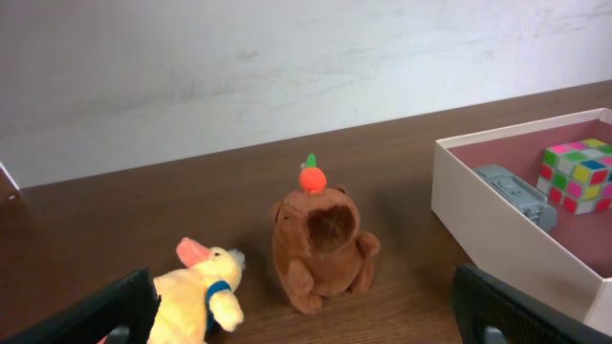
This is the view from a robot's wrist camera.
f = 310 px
fingertips to the box at (556, 266) = 7.4 in.
the multicoloured cube lateral position vs fingertips = Right 10.9 in.
end effector advance needed to reach the multicoloured cube = 8.3 in.
